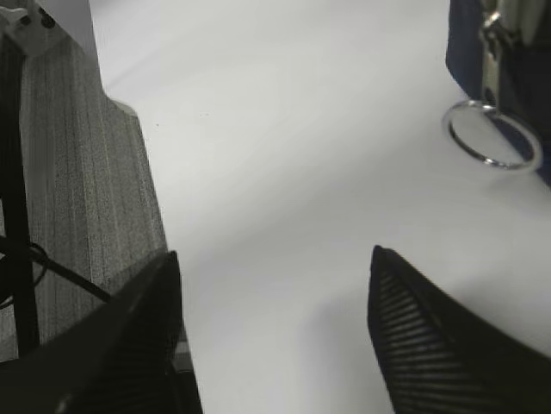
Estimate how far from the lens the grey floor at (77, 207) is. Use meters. Approx. 1.466 meters
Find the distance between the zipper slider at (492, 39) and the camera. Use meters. Approx. 0.114 meters
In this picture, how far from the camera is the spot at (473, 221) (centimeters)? Approx. 18.0 centimeters
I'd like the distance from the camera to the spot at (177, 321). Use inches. Approx. 4.5 inches
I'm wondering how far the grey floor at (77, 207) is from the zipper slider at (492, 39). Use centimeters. Approx. 154.7 centimeters
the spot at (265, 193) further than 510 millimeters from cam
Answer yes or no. No
